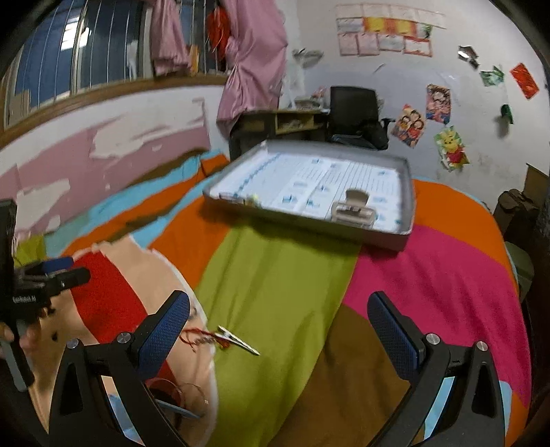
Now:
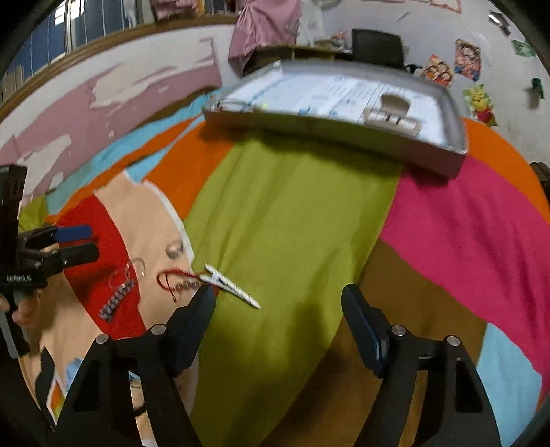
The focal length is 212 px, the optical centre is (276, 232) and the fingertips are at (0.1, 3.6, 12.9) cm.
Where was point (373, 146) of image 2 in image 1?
[339, 234]
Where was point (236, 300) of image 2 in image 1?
[242, 350]
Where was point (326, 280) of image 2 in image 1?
[305, 334]
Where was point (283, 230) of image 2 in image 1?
[273, 300]
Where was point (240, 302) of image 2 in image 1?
[245, 352]
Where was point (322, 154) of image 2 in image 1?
[300, 240]
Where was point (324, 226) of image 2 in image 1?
[302, 297]
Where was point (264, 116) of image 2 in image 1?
[256, 209]
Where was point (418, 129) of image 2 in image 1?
[374, 217]
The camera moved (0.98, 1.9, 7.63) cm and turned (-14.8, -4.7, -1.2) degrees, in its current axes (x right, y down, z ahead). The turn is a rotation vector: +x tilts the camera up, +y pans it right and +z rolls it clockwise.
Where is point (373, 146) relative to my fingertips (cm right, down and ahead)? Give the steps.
Match in image 1: (339, 234)
Lens distortion: too large to triangulate
Depth by eye ≈ 17.6 cm
Right of the camera ≈ 9.3 cm
Down from the camera ≈ -8.2 cm
From the fingertips = (right, down, depth) - fingertips = (9.3, -8.2, 17.6) - (0.1, 3.6, 12.9) = (9.2, -11.8, 4.7) cm
Would closing now pinch that exact spot? no
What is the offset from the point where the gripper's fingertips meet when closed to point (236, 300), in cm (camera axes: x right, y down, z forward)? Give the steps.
Match in image 1: (242, 350)
Lens distortion: too large to triangulate
Depth by eye ≈ 16.3 cm
Right of the camera ≈ -3.2 cm
Down from the camera ≈ 5.5 cm
From the fingertips = (right, down, depth) - fingertips = (-3.2, 5.5, 16.3) - (0.1, 3.6, 12.9) = (-3.3, 1.9, 3.4) cm
Would closing now pinch that exact spot? no
